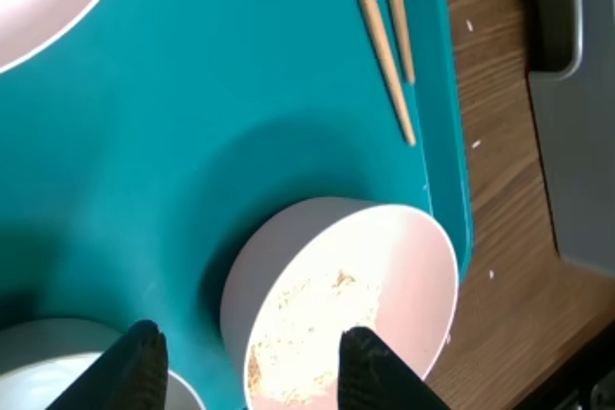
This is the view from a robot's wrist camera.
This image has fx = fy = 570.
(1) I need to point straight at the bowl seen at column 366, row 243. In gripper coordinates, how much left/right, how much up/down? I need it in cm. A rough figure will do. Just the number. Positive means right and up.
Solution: (6, -9)
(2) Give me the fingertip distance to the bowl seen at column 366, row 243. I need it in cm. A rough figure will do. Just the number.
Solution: 19
